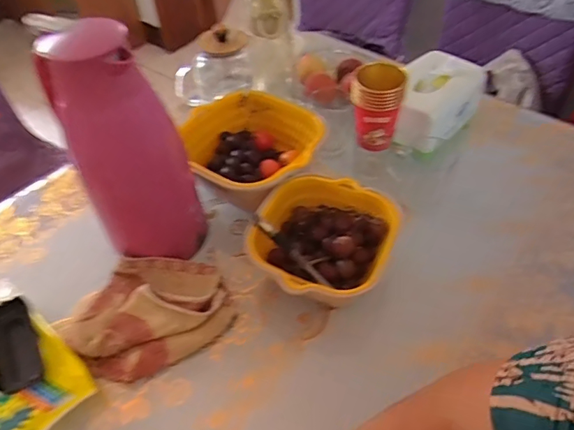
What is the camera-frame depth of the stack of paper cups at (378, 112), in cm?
66.7
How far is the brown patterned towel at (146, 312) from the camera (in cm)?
58.2
